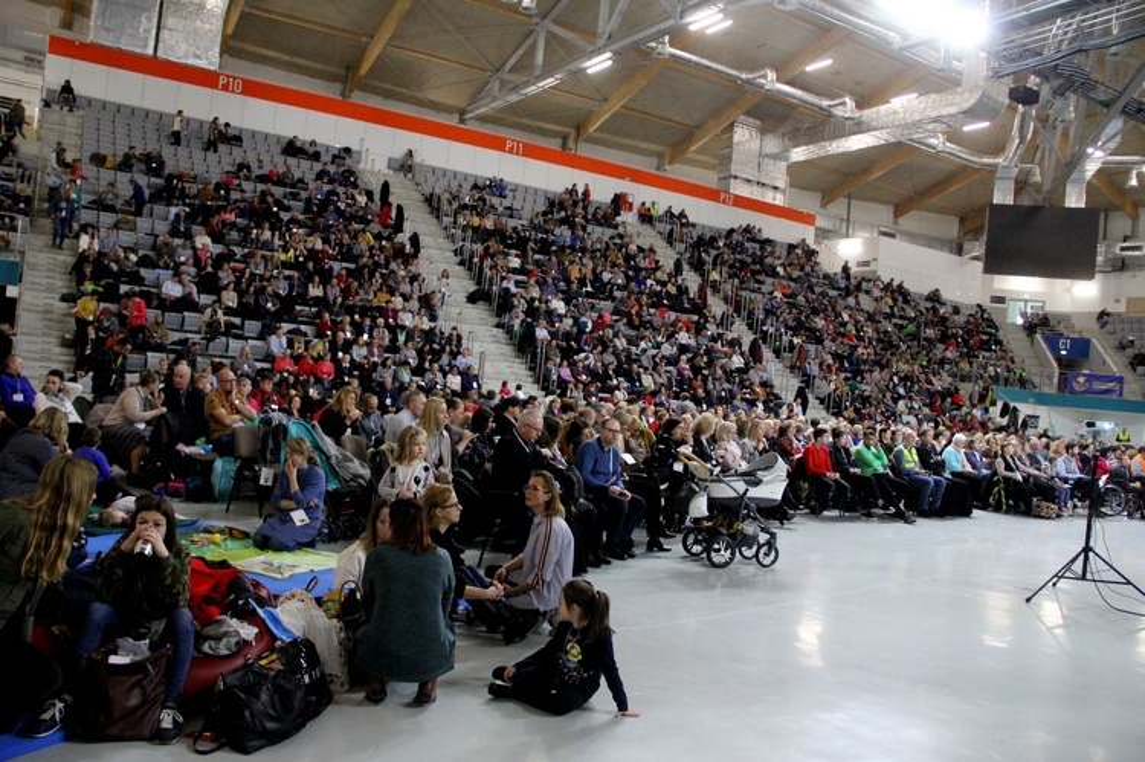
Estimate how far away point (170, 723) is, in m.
3.250
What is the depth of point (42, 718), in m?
3.152
